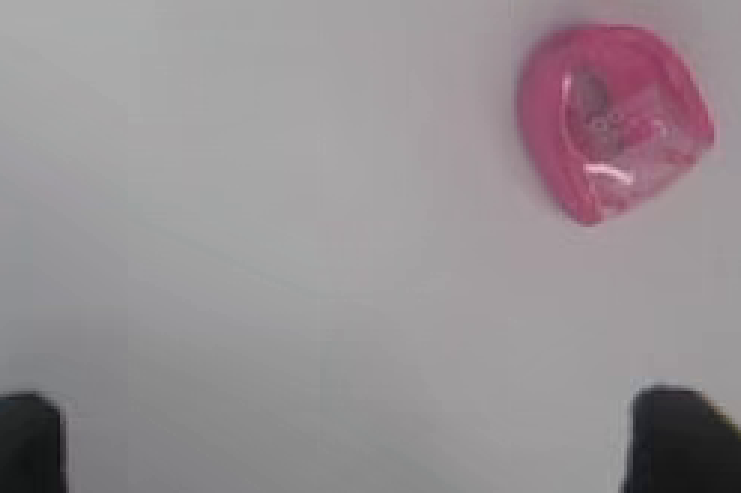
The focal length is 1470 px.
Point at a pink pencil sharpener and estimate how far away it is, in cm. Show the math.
Pixel: (617, 121)
Edge pixels: (565, 26), (652, 199)
Span in pixels = sqrt((652 - 565)**2 + (199 - 26)**2) = 194 px
Actual span ~ 4.2 cm
Depth = focal length * actual span / span in pixels = 1470 * 4.2 / 194 = 31.8 cm
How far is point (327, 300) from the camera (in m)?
0.313
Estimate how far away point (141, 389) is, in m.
0.302
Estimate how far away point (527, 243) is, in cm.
32.5
